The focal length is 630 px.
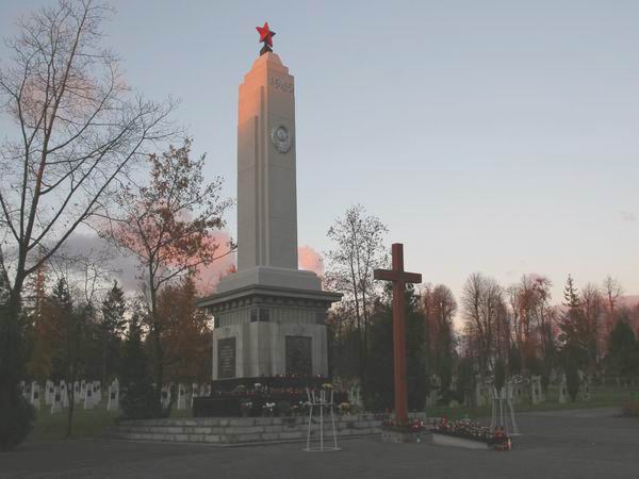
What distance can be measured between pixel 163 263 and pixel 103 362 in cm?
3932

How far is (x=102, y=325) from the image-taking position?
226 feet

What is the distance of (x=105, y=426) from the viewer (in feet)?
79.5

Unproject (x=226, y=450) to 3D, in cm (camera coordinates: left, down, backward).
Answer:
(207, 469, -1389)

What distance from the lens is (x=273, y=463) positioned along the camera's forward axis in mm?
11336

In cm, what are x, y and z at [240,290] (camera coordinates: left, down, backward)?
(259, 165, -2045)

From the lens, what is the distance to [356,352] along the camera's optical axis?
43094 mm

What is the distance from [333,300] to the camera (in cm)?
2188

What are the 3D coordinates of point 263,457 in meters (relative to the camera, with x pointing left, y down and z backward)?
(1.10, 4.28, -12.31)

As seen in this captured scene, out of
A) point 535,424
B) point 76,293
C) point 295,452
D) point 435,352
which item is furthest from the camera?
point 435,352

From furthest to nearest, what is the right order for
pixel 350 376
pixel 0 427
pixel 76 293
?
pixel 350 376 → pixel 76 293 → pixel 0 427

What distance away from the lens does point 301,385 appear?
20016mm

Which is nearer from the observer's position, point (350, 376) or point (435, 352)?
point (350, 376)

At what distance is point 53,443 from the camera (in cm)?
1867

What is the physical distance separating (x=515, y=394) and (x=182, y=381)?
2270cm

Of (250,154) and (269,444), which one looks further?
(250,154)

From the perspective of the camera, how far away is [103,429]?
22312 mm

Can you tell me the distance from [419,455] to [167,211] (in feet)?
60.7

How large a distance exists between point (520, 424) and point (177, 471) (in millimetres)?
13797

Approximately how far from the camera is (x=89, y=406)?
40750mm

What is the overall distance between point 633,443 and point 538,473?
5.97 m

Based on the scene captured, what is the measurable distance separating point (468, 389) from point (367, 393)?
1172cm
